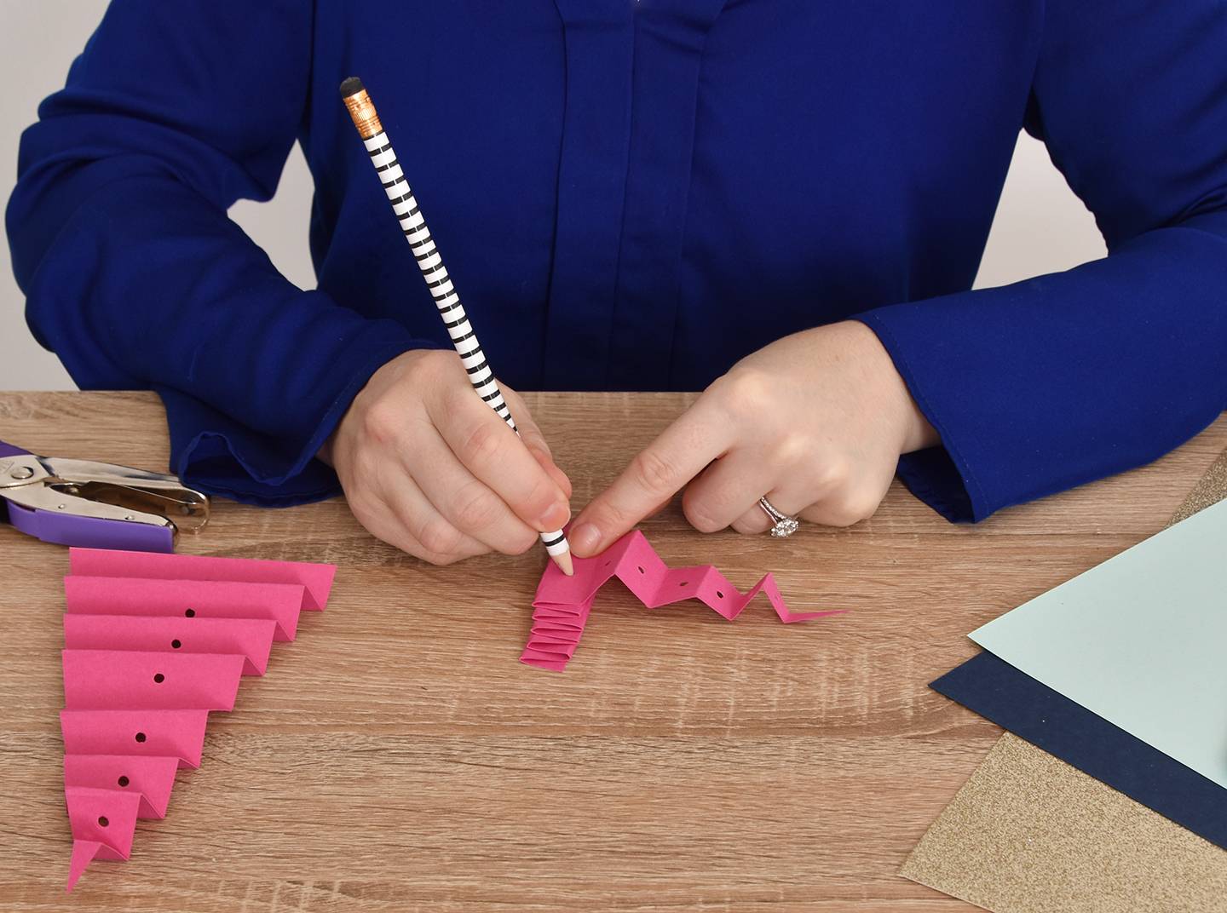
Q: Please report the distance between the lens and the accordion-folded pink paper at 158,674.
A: ~60.2 centimeters
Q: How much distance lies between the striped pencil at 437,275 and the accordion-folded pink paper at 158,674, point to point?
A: ~15.4 centimeters
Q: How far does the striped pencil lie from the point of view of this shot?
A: ~61.2 centimeters
